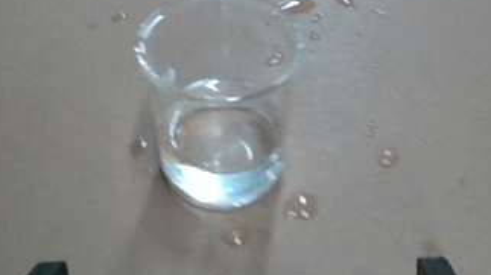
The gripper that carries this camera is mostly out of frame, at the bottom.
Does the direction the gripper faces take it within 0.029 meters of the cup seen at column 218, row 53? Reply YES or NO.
NO
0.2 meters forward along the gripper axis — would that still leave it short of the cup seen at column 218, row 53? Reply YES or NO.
NO
